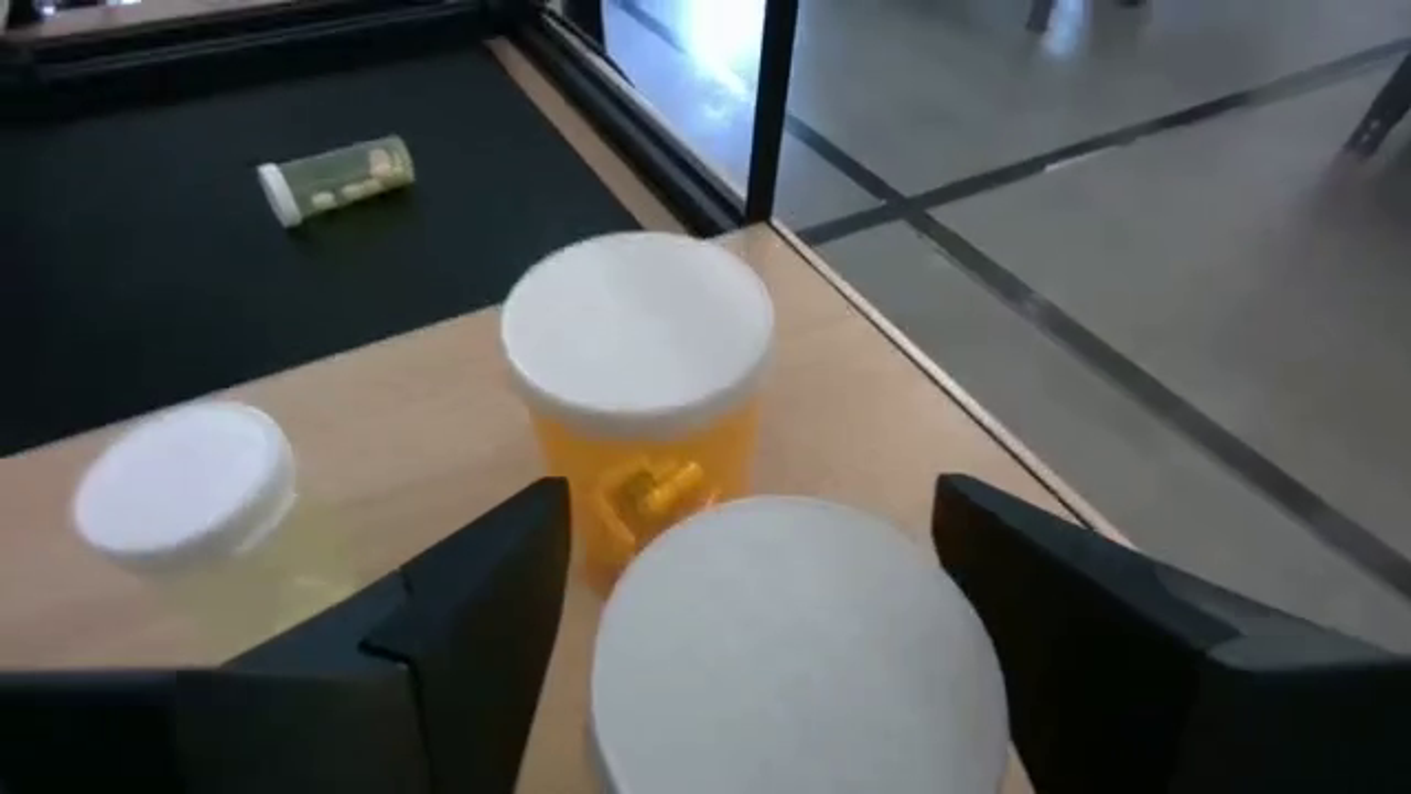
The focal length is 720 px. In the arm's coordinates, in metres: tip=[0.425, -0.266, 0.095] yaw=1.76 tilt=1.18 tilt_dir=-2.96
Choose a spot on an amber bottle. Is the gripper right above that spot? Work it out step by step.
Amber bottle: pixel (640, 389)
Spot straight below the gripper: (737, 762)
Error right in the picture ~ -0.019 m
Error up in the picture ~ 0.011 m
Picture right, in the arm's axes = (cos(yaw), sin(yaw)) = (cos(1.76), sin(1.76)) = (-0.188, 0.982)
Picture up, in the arm's axes = (-sin(yaw), cos(yaw)) = (-0.982, -0.188)
Move = error right * picture right + error up * picture up = -0.019 * (-0.188, 0.982) + 0.011 * (-0.982, -0.188) = (-0.007, -0.021) m
Target = tip + move = (0.425, -0.266) + (-0.007, -0.021) = (0.418, -0.287) m
Length of the move = sqrt((-0.007)**2 + (-0.021)**2) = 0.022 m
Lined up (within 0.02 m)? 0.022 >= 0.02, so no
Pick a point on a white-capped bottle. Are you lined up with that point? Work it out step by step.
White-capped bottle: pixel (796, 640)
Spot straight below the gripper: (737, 762)
Error right in the picture ~ 0.001 m
Error up in the picture ~ -0.029 m, ignoring height (the point only appears above the landing spot because of the viewpoint)
Picture right, in the arm's axes = (cos(yaw), sin(yaw)) = (cos(1.76), sin(1.76)) = (-0.188, 0.982)
Picture up, in the arm's axes = (-sin(yaw), cos(yaw)) = (-0.982, -0.188)
Move = error right * picture right + error up * picture up = 0.001 * (-0.188, 0.982) + (-0.029) * (-0.982, -0.188) = (0.028, 0.006) m
Target = tip + move = (0.425, -0.266) + (0.028, 0.006) = (0.453, -0.260) m
Length of the move = sqrt(0.028**2 + 0.006**2) = 0.029 m
Lined up (within 0.02 m)? 0.029 >= 0.02, so no
